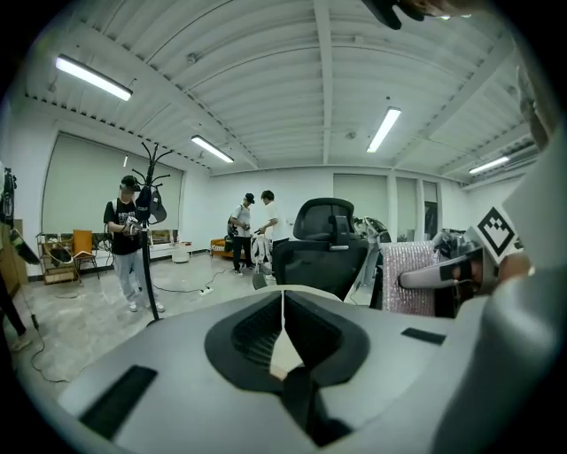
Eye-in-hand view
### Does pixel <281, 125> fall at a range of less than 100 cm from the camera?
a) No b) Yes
a

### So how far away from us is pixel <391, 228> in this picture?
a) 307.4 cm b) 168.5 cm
a

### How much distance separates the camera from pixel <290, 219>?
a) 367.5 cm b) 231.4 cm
a

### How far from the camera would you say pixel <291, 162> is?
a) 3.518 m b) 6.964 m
a

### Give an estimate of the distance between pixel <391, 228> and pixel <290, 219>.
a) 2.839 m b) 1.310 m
a

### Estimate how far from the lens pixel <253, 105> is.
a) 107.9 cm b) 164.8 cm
b

